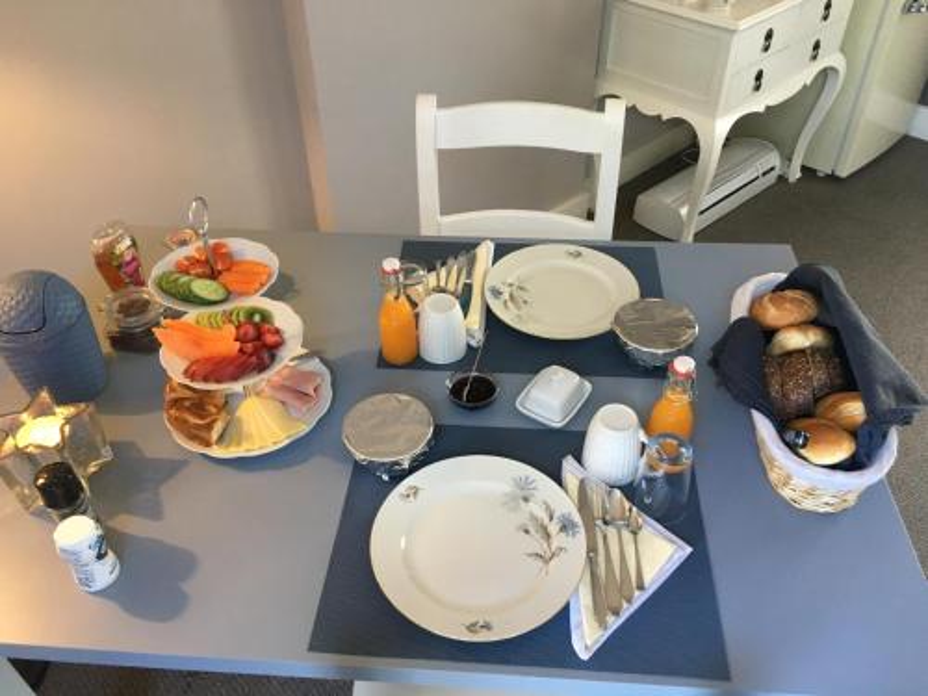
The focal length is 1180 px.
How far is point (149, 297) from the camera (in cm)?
175.0
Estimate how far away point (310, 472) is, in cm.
153.2
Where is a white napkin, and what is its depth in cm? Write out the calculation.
Location: (652, 568)
Opposite edges: (589, 657), (643, 515)
Span in pixels = √((643 − 589)² + (657 − 515)²) = 152 px
True span ≈ 18.2 cm
Distance = focal length × true span ÷ span in pixels = 1180 × 18.2 ÷ 152 = 141.3 cm
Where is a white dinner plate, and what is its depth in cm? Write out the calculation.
Location: (477, 548)
Opposite edges: (372, 546), (585, 550)
Span in pixels = √((585 − 372)² + (550 − 546)²) = 213 px
True span ≈ 25.9 cm
Distance = focal length × true span ÷ span in pixels = 1180 × 25.9 ÷ 213 = 143.5 cm
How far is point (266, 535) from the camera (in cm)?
145.6
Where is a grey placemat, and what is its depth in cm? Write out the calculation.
Location: (630, 648)
Opposite edges: (333, 559), (719, 618)
Span in pixels = √((719 − 333)² + (618 − 559)²) = 390 px
True span ≈ 45.1 cm
Distance = focal length × true span ÷ span in pixels = 1180 × 45.1 ÷ 390 = 136.5 cm
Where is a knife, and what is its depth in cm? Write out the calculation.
Location: (592, 548)
Opposite edges: (585, 479), (604, 628)
Span in pixels = √((604 − 585)² + (628 − 479)²) = 150 px
True span ≈ 18.7 cm
Distance = focal length × true span ÷ span in pixels = 1180 × 18.7 ÷ 150 = 147.1 cm
